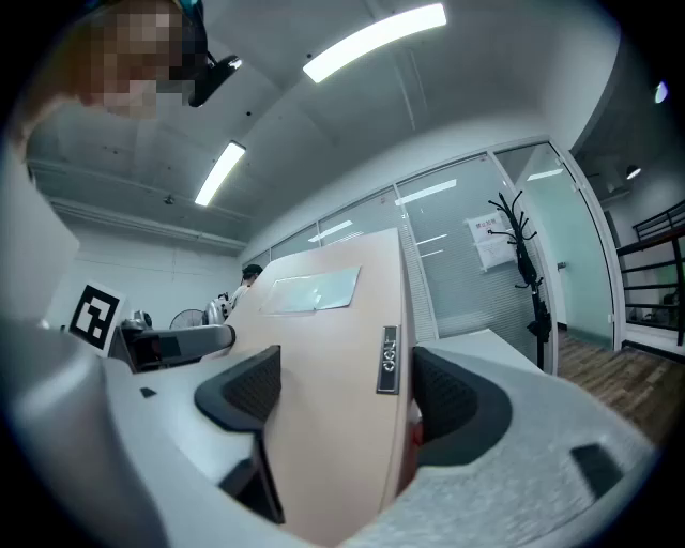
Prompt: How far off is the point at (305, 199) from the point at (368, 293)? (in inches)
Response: 98 inches

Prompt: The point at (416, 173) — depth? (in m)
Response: 1.46 meters

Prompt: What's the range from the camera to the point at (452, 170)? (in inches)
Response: 51 inches

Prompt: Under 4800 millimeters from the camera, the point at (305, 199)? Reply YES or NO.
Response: YES

